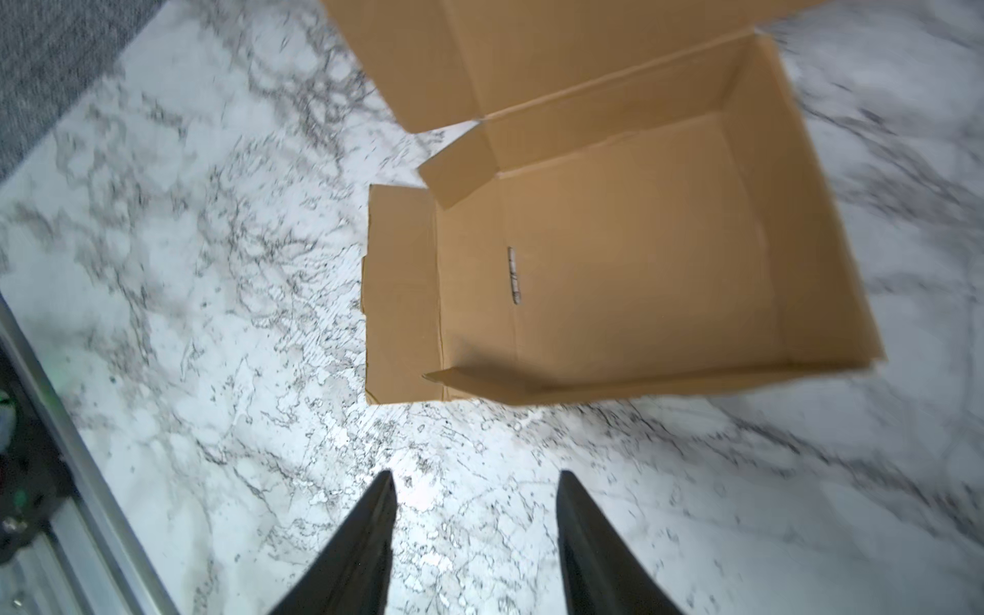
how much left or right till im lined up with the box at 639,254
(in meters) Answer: 0.101m to the right, roughly.
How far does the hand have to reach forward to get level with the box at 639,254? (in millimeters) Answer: The box at 639,254: 148mm.
